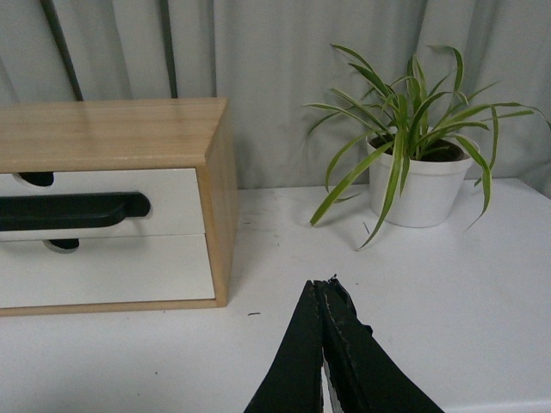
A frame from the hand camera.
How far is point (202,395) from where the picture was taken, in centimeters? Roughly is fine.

~34 centimeters.

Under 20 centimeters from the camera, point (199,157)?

No.

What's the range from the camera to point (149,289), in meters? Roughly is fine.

~0.41 meters.

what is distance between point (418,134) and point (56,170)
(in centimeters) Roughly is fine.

~52 centimeters.

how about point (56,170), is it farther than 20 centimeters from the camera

Yes.

